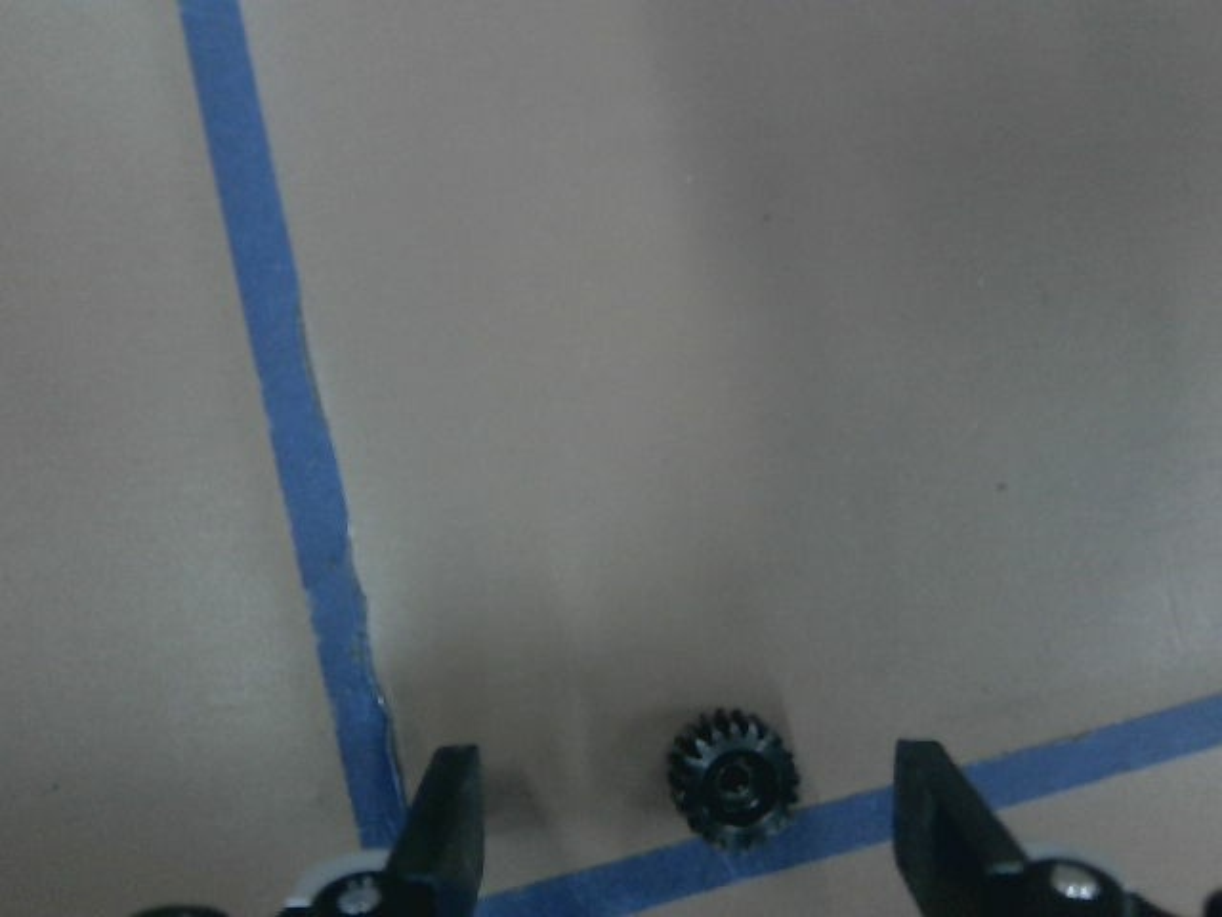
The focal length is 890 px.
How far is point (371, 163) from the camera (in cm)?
15.5
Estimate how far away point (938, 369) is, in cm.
16.6
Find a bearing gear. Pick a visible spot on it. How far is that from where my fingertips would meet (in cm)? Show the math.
Where the fingertips would meet: pixel (684, 779), depth ≈ 16.0 cm
Bearing gear: pixel (732, 774), depth ≈ 15.7 cm
Forward = object depth - fingertip depth = 15.7 - 16.0 = -0.3 cm
Right of the fingertips ≈ 0.8 cm
Down from the fingertips ≈ -0.2 cm
Total distance = √(forward² + right² + down²) = √((-0.3)² + 0.8² + (-0.2)²) = 0.9 cm
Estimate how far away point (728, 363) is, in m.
0.162
